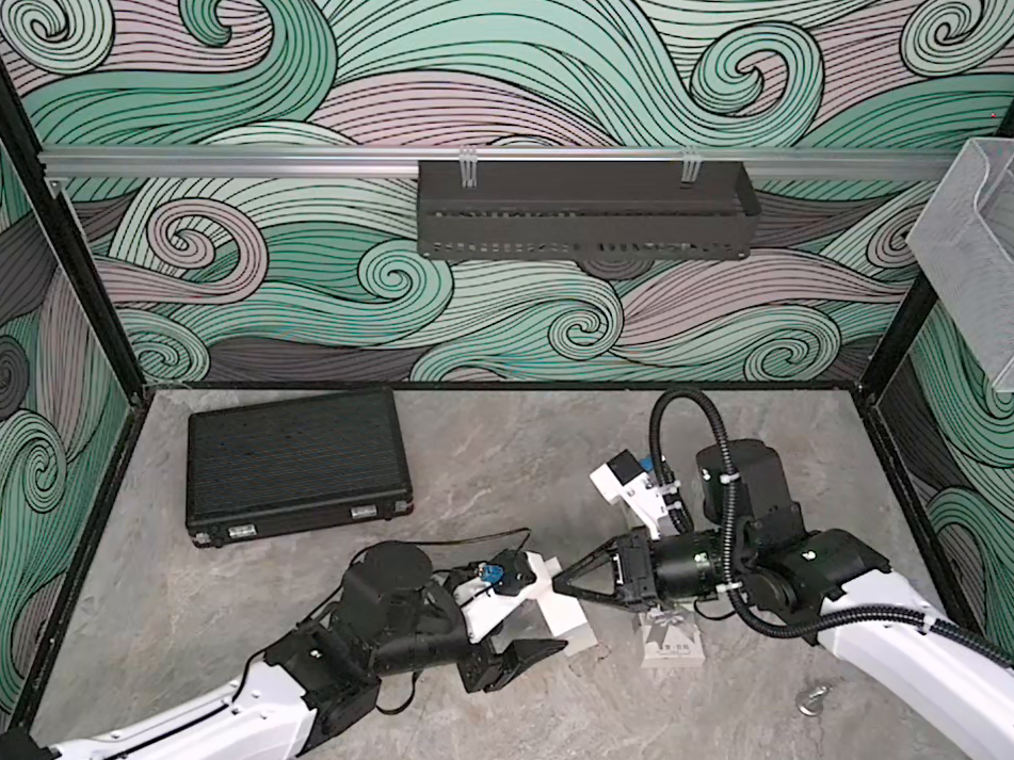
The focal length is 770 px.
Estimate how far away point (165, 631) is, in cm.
96.7
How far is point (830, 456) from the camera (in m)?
1.153
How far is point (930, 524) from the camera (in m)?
1.126
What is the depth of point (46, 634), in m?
1.016
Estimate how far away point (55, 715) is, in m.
0.901
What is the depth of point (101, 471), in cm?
118.8
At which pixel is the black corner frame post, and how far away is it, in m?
(69, 235), 1.043 m
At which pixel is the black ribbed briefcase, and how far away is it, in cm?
(276, 467), 104.8 cm
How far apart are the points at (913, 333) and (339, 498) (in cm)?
88.5
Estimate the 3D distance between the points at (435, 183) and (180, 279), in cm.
41.6
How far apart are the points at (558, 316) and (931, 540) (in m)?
0.628
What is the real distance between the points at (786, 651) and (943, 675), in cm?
47.7
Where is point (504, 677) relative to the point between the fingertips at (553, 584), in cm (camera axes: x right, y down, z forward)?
-4.9, 7.6, -4.2
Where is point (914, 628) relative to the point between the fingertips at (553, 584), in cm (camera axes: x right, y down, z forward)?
21.7, -0.9, -21.8
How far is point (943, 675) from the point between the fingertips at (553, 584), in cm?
33.0
